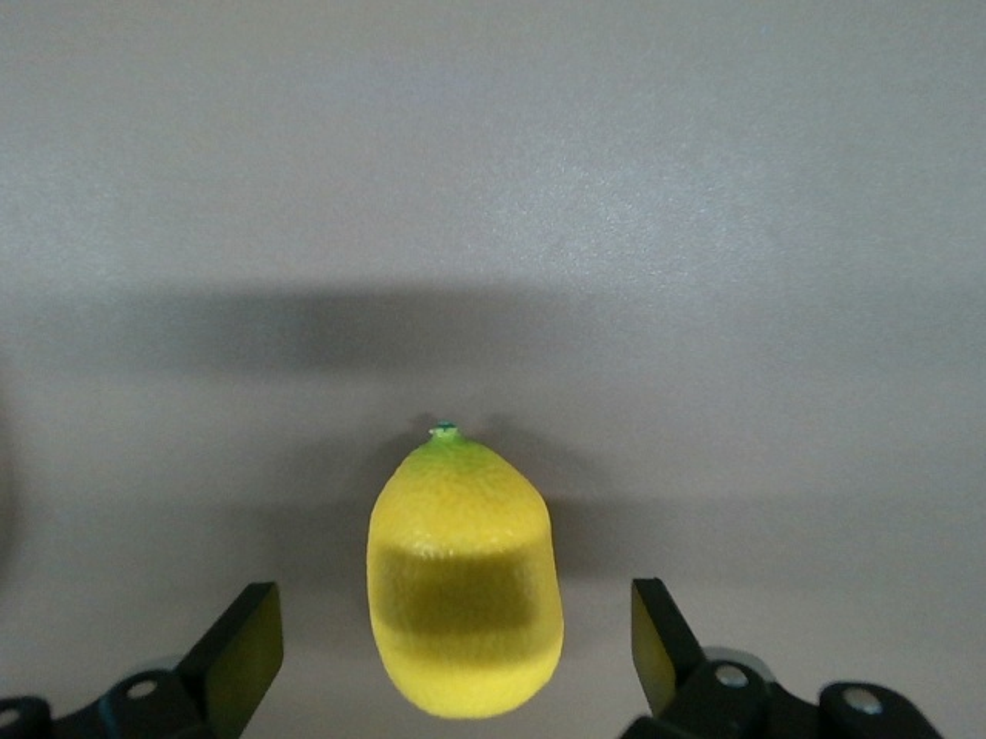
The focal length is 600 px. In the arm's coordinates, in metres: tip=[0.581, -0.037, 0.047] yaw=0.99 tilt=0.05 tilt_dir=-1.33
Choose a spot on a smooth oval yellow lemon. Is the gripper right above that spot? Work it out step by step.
Smooth oval yellow lemon: pixel (466, 576)
Where the gripper would land: (457, 588)
Error right in the image ≈ 0.003 m
Error up in the image ≈ 0.004 m
Image right, in the arm's axes = (cos(yaw), sin(yaw)) = (cos(0.99), sin(0.99)) = (0.549, 0.836)
Image up, in the arm's axes = (-sin(yaw), cos(yaw)) = (-0.836, 0.549)
Move = error right * image right + error up * image up = 0.003 * (0.549, 0.836) + 0.004 * (-0.836, 0.549) = (-0.002, 0.005) m
New position = tip + move = (0.581, -0.037) + (-0.002, 0.005) = (0.579, -0.032) m
Distance to move = sqrt((-0.002)^2 + 0.005^2) = 0.005 m
Lined up (within 0.02 m)? 0.005 < 0.02, so yes
